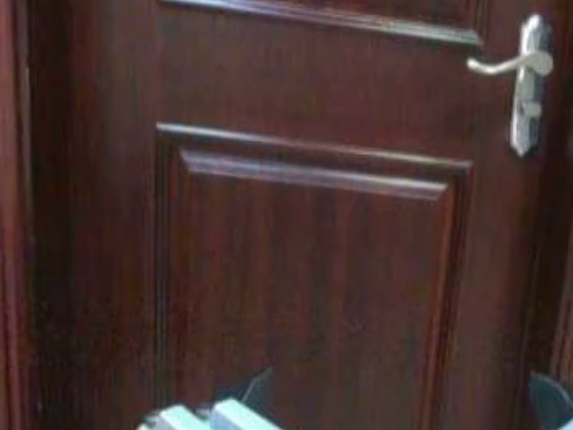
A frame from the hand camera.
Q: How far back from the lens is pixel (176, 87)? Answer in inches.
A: I'd say 30.1in.
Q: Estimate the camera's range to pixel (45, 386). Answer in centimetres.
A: About 79.2cm from the camera.
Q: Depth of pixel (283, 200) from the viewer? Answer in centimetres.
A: That's 78.2cm.
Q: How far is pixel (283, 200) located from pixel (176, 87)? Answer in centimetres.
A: Best guess: 18.4cm.
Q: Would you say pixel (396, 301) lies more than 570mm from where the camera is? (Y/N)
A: Y
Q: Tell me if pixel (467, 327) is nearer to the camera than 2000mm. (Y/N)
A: Y
